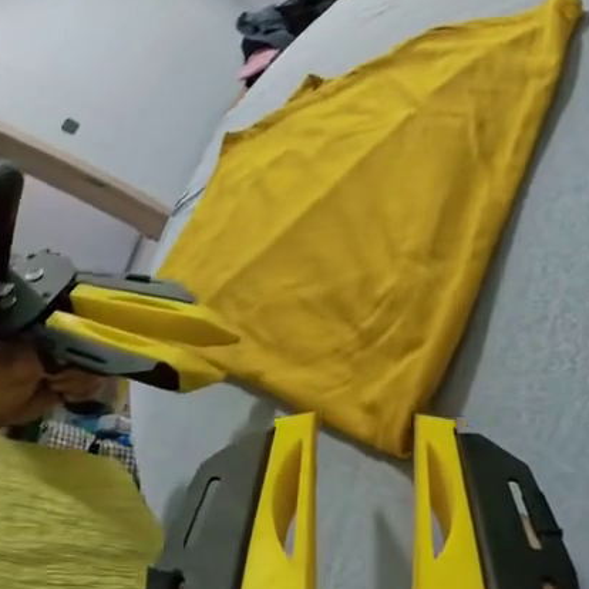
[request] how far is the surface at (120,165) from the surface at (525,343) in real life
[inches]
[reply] Approx. 146.8 in
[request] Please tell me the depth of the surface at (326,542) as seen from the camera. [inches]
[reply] Approx. 9.1 in
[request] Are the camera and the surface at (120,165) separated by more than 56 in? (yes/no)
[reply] Yes
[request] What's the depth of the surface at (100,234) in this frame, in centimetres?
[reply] Approx. 371.2 cm
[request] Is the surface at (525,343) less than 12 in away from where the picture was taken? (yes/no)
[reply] Yes
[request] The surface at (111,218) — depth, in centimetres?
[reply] Approx. 373.1 cm
